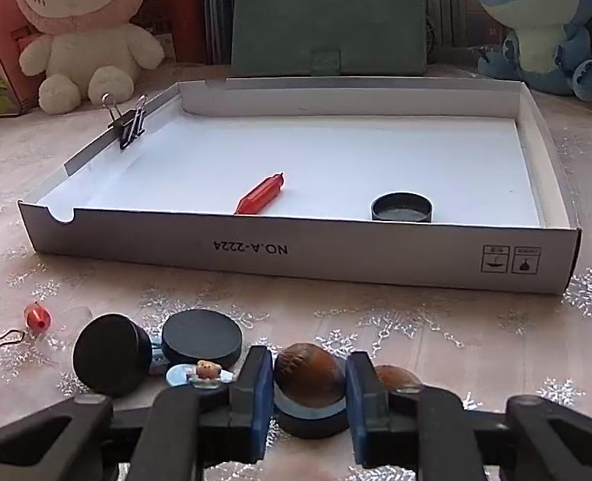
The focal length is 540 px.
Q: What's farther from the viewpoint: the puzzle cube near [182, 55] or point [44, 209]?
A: No puzzle cube visible
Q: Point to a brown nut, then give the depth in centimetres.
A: [311, 373], 14.0 centimeters
